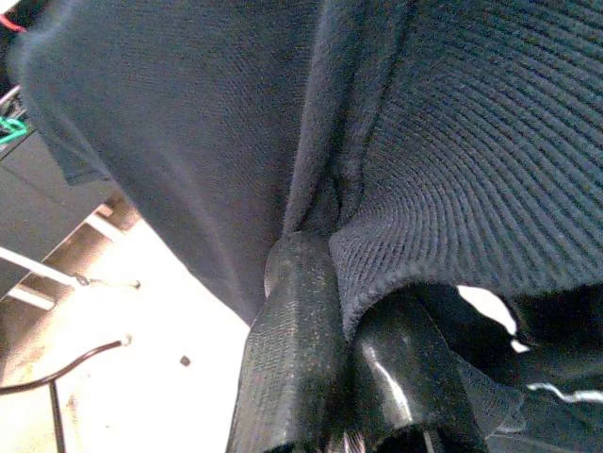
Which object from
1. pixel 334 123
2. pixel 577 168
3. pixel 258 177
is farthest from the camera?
pixel 258 177

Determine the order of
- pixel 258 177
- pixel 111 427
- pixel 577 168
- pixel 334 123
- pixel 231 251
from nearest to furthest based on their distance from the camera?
1. pixel 577 168
2. pixel 334 123
3. pixel 258 177
4. pixel 231 251
5. pixel 111 427

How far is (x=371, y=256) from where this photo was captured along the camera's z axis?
0.063 m

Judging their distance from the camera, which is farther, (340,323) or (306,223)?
(306,223)

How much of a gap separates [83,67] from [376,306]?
0.317 ft

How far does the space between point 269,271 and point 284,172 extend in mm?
27

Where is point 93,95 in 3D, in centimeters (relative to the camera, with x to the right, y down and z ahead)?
(-6.0, -3.6, 10.7)

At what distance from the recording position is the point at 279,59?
0.252 ft

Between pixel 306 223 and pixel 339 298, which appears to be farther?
pixel 306 223

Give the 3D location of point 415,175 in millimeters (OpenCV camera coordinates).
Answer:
(19, -8, 65)

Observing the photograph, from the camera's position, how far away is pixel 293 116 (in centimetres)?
8.6

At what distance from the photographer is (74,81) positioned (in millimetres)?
107

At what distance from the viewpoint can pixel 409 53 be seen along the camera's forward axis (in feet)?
0.205

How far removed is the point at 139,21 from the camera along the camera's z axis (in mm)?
82

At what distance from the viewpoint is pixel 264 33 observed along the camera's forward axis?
0.243ft

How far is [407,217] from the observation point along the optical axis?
62mm

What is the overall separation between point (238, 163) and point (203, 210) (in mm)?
29

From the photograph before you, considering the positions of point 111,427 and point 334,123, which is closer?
point 334,123

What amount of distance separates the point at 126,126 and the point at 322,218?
0.064 meters

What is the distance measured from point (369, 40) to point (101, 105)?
8.2 cm

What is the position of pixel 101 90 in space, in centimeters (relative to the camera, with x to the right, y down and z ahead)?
(-5.5, -3.6, 10.2)

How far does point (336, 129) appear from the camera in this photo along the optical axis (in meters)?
0.078

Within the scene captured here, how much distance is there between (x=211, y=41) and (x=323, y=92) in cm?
2.6
